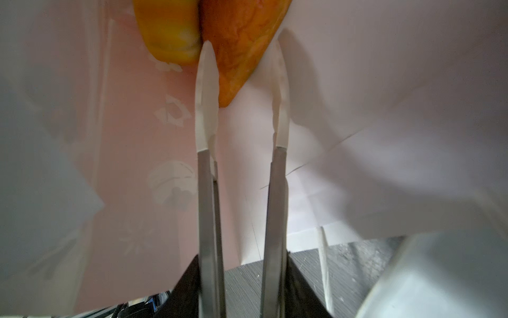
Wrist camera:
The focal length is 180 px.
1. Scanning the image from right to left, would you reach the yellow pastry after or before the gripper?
after
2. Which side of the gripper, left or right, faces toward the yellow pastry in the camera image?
left
